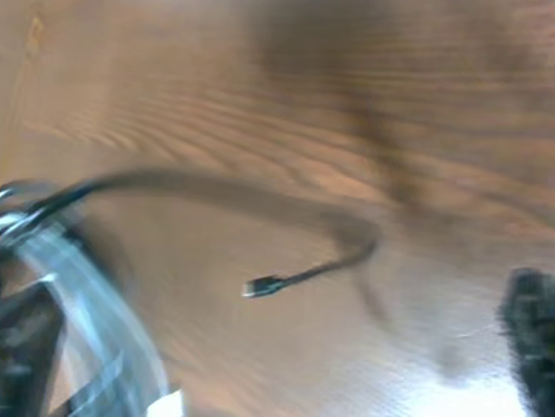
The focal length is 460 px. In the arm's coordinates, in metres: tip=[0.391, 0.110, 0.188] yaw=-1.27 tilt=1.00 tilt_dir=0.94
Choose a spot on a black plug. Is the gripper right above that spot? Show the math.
Black plug: at (261, 288)
Going straight down, the gripper lands at: (537, 319)
Error right in the image ≈ -0.197 m
Error up in the image ≈ 0.020 m
Image right, in the arm's axes = (cos(yaw), sin(yaw)) = (cos(-1.27), sin(-1.27)) = (0.296, -0.955)
Image up, in the arm's axes = (-sin(yaw), cos(yaw)) = (0.955, 0.296)
Move = error right × image right + error up × image up = -0.197 × (0.296, -0.955) + 0.020 × (0.955, 0.296) = (-0.039, 0.194) m
Target = tip + move = (0.391, 0.110) + (-0.039, 0.194) = (0.352, 0.304) m
Distance to move = √((-0.039)² + 0.194²) = 0.198 m
Lined up (within 0.02 m)? 0.198 ≥ 0.02, so no
